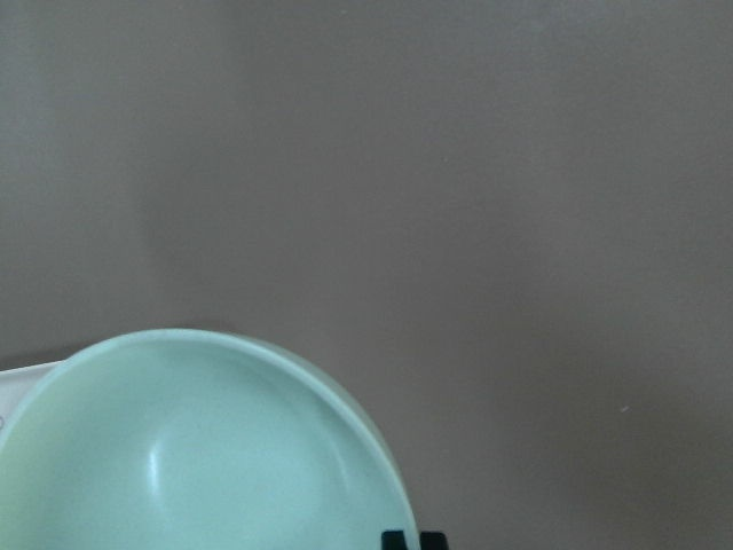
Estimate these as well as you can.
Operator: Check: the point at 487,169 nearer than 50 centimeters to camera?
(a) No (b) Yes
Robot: b
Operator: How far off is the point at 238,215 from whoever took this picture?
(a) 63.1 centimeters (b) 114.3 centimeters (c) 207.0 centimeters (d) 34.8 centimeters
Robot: d
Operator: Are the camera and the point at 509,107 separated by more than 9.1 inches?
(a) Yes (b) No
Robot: a
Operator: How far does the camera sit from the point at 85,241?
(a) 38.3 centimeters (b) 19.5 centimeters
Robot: a
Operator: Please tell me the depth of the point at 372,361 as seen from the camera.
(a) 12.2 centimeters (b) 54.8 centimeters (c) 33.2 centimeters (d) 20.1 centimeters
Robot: c
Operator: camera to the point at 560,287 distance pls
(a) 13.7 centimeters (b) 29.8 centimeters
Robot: b
